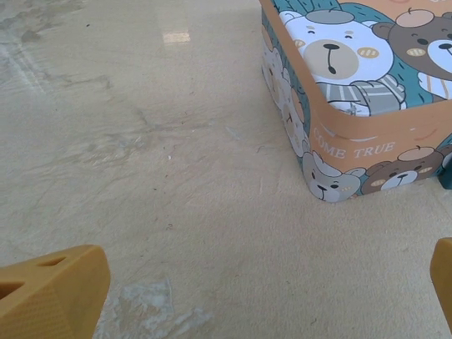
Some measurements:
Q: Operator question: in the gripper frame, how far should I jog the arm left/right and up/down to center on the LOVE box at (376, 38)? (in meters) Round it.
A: Right: 0.05 m, up: 0.05 m
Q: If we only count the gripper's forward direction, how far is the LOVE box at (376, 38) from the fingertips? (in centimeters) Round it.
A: 9 cm
